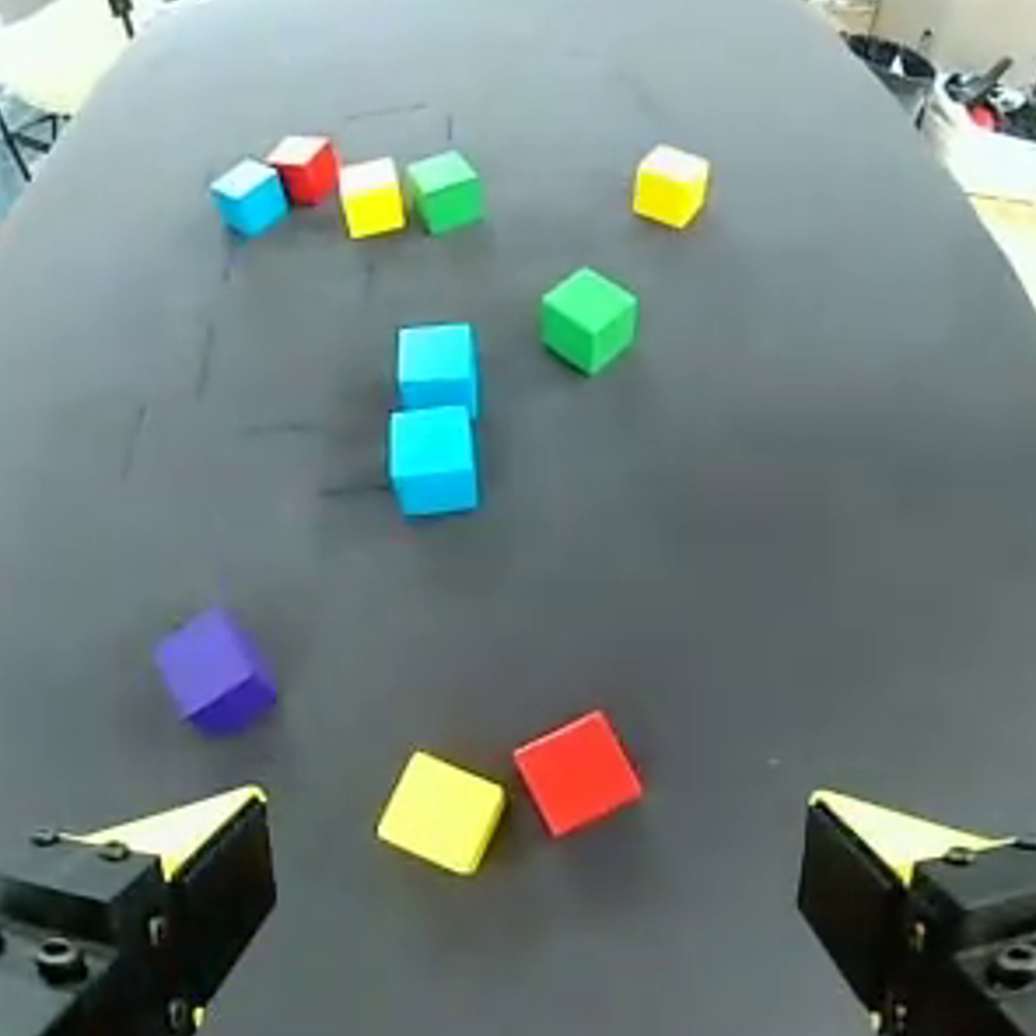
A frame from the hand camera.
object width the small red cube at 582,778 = 32mm.
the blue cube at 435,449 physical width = 31mm.
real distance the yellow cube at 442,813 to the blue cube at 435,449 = 132mm.
